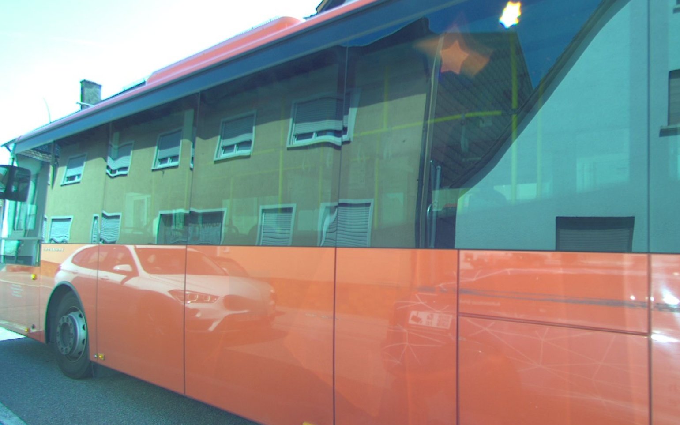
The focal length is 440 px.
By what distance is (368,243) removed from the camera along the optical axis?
236 cm

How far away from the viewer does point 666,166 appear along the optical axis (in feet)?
5.54

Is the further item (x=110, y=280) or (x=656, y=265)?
(x=110, y=280)

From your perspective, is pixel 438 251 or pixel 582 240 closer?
pixel 582 240

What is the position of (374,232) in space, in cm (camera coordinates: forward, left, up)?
(235, -19, -10)

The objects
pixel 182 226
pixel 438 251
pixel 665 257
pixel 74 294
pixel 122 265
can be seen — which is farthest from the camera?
pixel 74 294

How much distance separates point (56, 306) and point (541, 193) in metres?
5.26

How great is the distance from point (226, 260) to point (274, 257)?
47 centimetres

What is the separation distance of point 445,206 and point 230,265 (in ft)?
5.36

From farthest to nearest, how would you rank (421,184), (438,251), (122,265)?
(122,265) > (421,184) > (438,251)

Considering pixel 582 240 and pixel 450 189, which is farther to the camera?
pixel 450 189

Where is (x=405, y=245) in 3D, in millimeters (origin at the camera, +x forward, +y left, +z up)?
(2186, -327, -161)

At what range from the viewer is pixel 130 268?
395cm

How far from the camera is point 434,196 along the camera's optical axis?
7.04ft

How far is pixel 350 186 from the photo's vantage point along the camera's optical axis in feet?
8.28

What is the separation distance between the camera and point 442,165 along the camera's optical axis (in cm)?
211

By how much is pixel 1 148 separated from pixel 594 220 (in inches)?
1229

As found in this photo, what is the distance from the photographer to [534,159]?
1871 mm

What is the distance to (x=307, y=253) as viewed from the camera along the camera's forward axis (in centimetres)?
263

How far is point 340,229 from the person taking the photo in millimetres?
2523

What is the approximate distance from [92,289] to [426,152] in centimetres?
371

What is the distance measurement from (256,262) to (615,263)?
6.78 feet

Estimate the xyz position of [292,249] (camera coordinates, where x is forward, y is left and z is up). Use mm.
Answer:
(2729, 293, -224)
